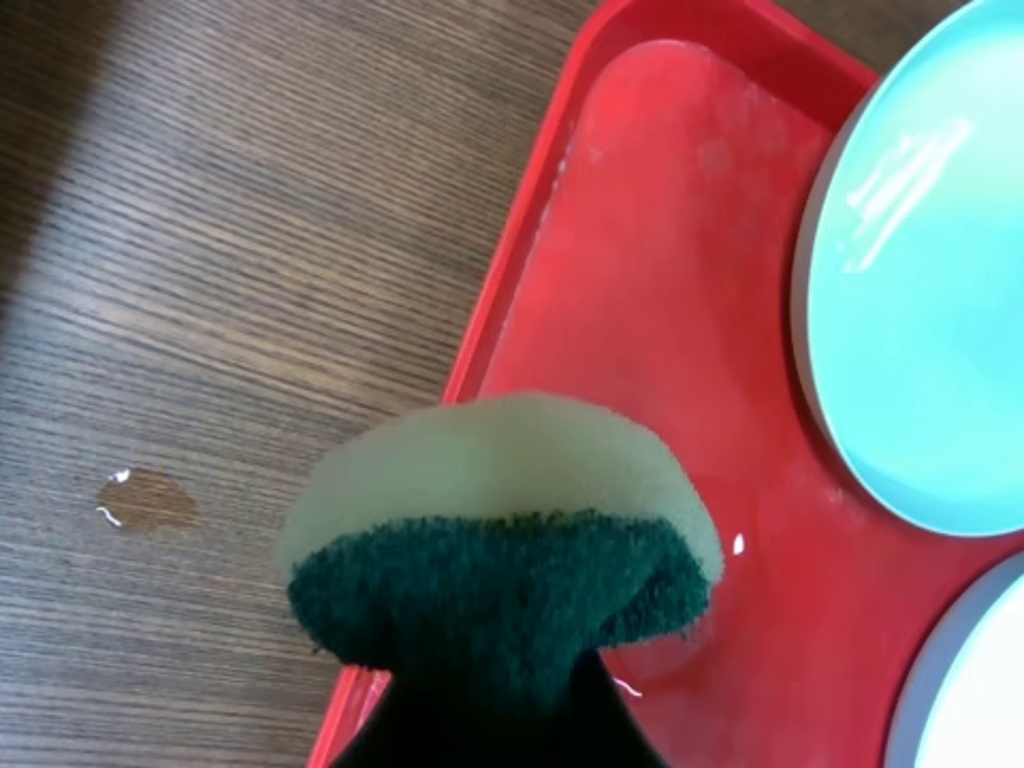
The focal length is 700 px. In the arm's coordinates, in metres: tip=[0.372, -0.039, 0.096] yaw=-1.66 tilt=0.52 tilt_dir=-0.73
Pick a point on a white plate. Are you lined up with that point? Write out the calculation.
White plate: at (990, 259)
Where the gripper would land: (380, 488)
Error right in the picture ≈ 0.224 m
Error up in the picture ≈ 0.076 m
Picture right, in the arm's axes = (cos(yaw), sin(yaw)) = (cos(-1.66), sin(-1.66)) = (-0.089, -0.996)
Picture up, in the arm's axes = (-sin(yaw), cos(yaw)) = (0.996, -0.089)
Move = error right * picture right + error up * picture up = 0.224 * (-0.089, -0.996) + 0.076 * (0.996, -0.089) = (0.056, -0.230) m
New position = tip + move = (0.372, -0.039) + (0.056, -0.230) = (0.428, -0.269) m
Distance to move = sqrt(0.056^2 + (-0.230)^2) = 0.237 m
Lined up (within 0.02 m)? 0.237 >= 0.02, so no
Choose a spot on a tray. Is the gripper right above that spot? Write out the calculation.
Tray: at (630, 318)
Where the gripper would land: (380, 488)
Error right in the picture ≈ 0.077 m
Error up in the picture ≈ 0.050 m
Picture right, in the arm's axes = (cos(yaw), sin(yaw)) = (cos(-1.66), sin(-1.66)) = (-0.089, -0.996)
Picture up, in the arm's axes = (-sin(yaw), cos(yaw)) = (0.996, -0.089)
Move = error right * picture right + error up * picture up = 0.077 * (-0.089, -0.996) + 0.050 * (0.996, -0.089) = (0.043, -0.081) m
New position = tip + move = (0.372, -0.039) + (0.043, -0.081) = (0.415, -0.120) m
Distance to move = sqrt(0.043^2 + (-0.081)^2) = 0.092 m
Lined up (within 0.02 m)? 0.092 >= 0.02, so no
